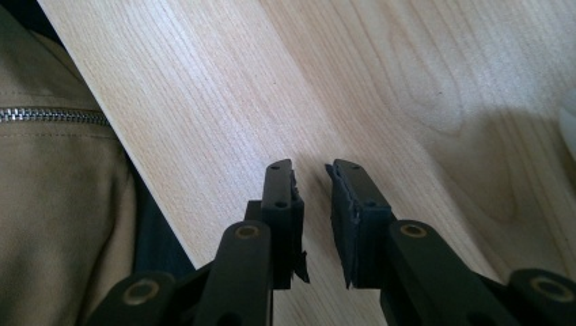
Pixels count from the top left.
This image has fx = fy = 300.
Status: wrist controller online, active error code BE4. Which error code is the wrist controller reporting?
BE4
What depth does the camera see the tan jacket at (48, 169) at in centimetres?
roughly 16.0 centimetres
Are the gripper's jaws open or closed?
Slightly open
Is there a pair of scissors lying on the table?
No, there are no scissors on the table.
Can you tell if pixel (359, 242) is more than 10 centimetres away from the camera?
nope
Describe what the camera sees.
Two black gripper fingers reach in from the bottom of the view over a light wood-grain tabletop. On the left, beyond the table's edge, is some tan fabric with a metal zipper. Part of a pale object shows at the right edge, with a soft shadow near it.
